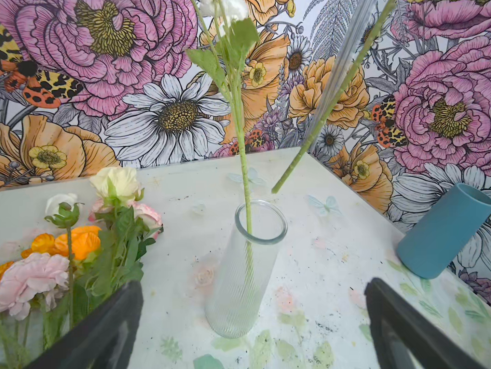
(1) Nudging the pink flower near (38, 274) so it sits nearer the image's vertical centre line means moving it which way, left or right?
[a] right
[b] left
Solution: a
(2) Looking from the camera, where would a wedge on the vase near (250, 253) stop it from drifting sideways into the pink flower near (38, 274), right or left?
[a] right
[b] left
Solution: b
